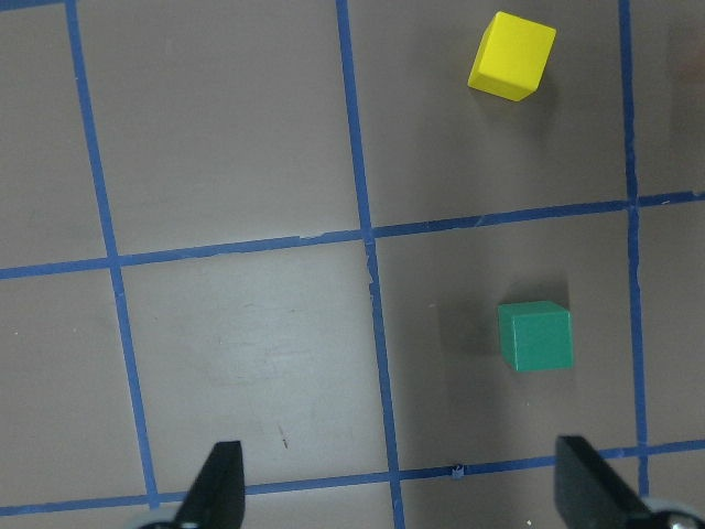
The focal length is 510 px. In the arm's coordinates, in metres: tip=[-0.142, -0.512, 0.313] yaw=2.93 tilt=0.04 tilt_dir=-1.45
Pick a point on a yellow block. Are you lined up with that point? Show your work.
Yellow block: pixel (514, 46)
Going straight down, the gripper lands at: (375, 302)
Offset right in the image ≈ 0.111 m
Offset up in the image ≈ 0.208 m
Image right, in the arm's axes = (cos(yaw), sin(yaw)) = (cos(2.93), sin(2.93)) = (-0.978, 0.210)
Image up, in the arm's axes = (-sin(yaw), cos(yaw)) = (-0.210, -0.978)
Move = offset right × image right + offset up × image up = 0.111 × (-0.978, 0.210) + 0.208 × (-0.210, -0.978) = (-0.152, -0.180) m
Goal = tip + move = (-0.142, -0.512) + (-0.152, -0.180) = (-0.294, -0.692) m
Length of the move = √((-0.152)² + (-0.180)²) = 0.236 m
Lined up (within 0.02 m)? 0.236 ≥ 0.02, so no
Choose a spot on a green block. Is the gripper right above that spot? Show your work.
Green block: pixel (534, 330)
Going straight down, the gripper lands at: (375, 302)
Offset right in the image ≈ 0.129 m
Offset up in the image ≈ -0.017 m
Image right, in the arm's axes = (cos(yaw), sin(yaw)) = (cos(2.93), sin(2.93)) = (-0.978, 0.210)
Image up, in the arm's axes = (-sin(yaw), cos(yaw)) = (-0.210, -0.978)
Move = offset right × image right + offset up × image up = 0.129 × (-0.978, 0.210) + (-0.017) × (-0.210, -0.978) = (-0.123, 0.044) m
Goal = tip + move = (-0.142, -0.512) + (-0.123, 0.044) = (-0.265, -0.468) m
Length of the move = √((-0.123)² + 0.044²) = 0.131 m
Lined up (within 0.02 m)? 0.131 ≥ 0.02, so no
